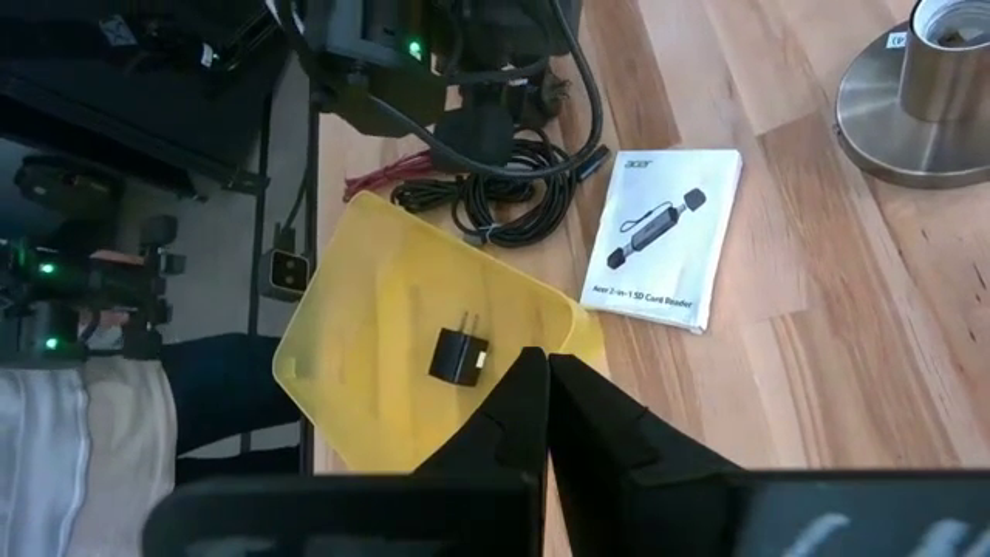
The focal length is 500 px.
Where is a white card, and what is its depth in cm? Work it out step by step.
Position in the image: (667, 234)
Edge pixels: (642, 317), (681, 148)
Size in the image = √((681 - 642)² + (317 - 148)²) = 173 px
True size ≈ 11.9 cm
Depth = focal length × true size / size in the image = 500 × 11.9 / 173 = 34.4 cm
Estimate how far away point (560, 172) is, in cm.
38.8
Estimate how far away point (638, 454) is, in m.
0.06
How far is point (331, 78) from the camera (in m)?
0.23
